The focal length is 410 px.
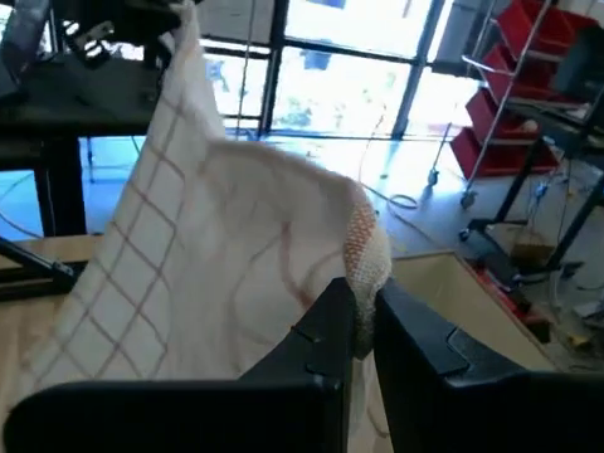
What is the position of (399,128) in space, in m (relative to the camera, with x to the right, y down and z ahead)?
(1.039, -1.036, 4.293)

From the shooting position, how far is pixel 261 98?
350.3cm

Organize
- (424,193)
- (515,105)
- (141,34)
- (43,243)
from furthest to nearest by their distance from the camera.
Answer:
(424,193) > (515,105) > (43,243) > (141,34)

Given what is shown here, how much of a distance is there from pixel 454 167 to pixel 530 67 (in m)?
1.101

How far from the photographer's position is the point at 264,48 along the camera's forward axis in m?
3.247

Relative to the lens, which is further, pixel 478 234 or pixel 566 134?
pixel 478 234

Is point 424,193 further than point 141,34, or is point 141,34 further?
point 424,193

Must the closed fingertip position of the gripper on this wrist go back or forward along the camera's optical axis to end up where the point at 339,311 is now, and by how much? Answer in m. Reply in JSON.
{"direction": "back", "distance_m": 0.027}

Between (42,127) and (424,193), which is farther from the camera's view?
(424,193)

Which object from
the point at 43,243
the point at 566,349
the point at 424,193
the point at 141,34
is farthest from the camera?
the point at 424,193

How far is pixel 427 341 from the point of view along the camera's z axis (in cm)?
6.8

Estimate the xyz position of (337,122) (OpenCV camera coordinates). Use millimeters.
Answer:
(356, -1022, 4017)

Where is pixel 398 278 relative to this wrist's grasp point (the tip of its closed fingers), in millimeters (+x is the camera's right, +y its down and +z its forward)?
(157, 75, 619)

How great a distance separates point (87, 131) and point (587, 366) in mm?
2389

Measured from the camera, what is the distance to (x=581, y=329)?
2.243 m

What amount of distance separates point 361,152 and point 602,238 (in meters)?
2.153

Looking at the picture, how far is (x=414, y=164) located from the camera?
398.3cm

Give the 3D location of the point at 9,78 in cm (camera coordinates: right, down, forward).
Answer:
(-70.1, -35.5, 101.2)

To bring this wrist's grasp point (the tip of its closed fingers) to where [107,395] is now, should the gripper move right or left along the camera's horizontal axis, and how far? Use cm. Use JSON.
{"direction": "left", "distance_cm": 3.3}

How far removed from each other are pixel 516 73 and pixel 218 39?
216.6 centimetres

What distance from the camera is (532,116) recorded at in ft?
8.080

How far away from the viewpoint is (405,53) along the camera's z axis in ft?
12.591

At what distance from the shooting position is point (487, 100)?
3103mm

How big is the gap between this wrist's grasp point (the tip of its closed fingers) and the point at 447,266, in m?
0.666

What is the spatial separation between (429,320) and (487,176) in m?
3.529

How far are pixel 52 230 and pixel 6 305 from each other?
0.434 metres

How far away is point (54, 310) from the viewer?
0.754 meters
